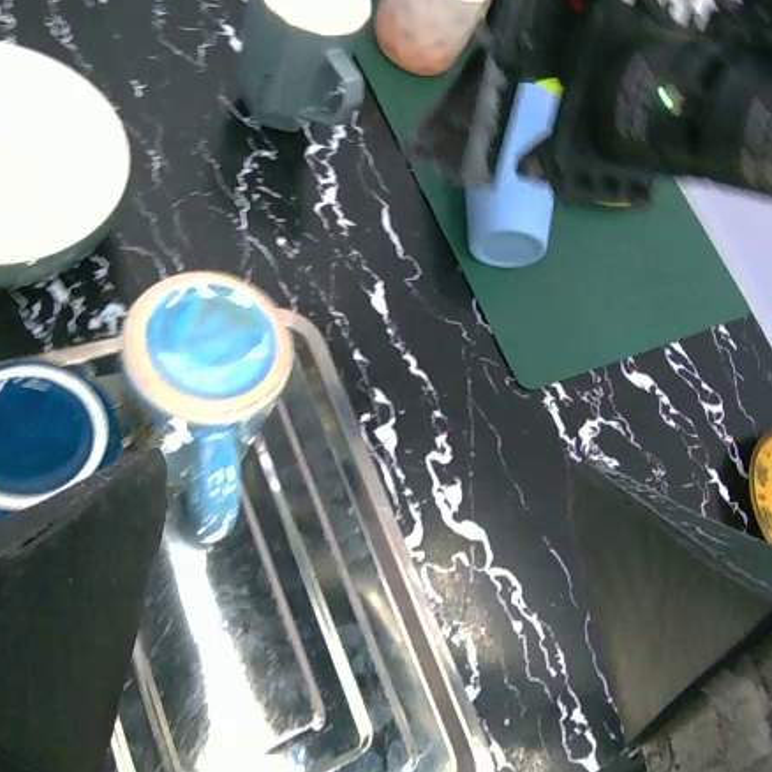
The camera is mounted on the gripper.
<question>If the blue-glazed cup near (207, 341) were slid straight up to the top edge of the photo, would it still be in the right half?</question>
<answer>No.</answer>
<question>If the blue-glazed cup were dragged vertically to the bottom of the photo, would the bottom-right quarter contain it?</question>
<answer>No.</answer>
